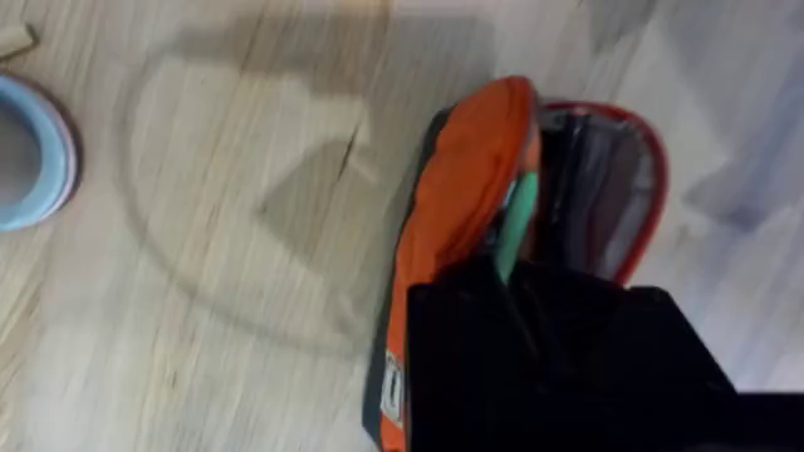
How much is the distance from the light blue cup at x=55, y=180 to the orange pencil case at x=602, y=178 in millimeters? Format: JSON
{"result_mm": 267}
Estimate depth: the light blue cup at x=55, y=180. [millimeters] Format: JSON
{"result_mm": 231}
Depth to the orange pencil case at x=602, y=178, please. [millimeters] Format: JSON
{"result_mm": 208}
